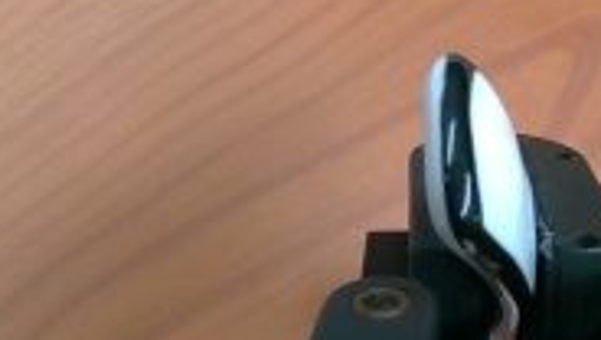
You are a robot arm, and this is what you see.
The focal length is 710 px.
Operator: distance camera the point at (259, 96)
Reply in plain English.
Robot: Looks like 0.173 m.
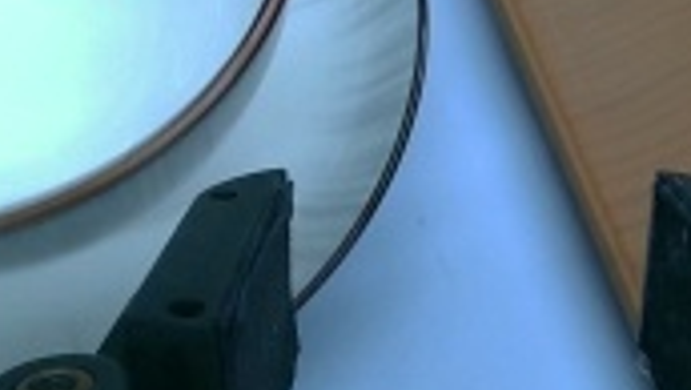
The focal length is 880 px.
Operator: distance camera the point at (632, 154)
Reply in plain English.
Robot: Looks like 0.200 m.
